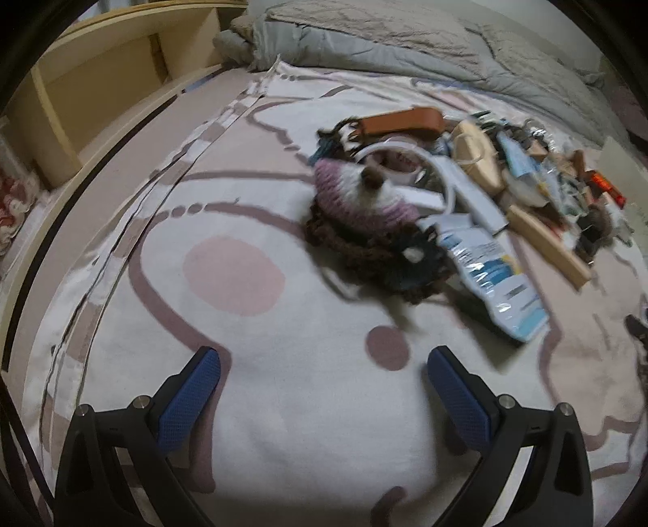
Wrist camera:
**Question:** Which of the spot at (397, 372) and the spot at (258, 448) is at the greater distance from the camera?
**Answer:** the spot at (397, 372)

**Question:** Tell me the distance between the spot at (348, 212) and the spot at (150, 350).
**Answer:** approx. 12.3 cm

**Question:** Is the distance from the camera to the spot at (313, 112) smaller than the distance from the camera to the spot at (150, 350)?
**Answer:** no

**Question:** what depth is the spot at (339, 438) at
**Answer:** approx. 8.8 cm

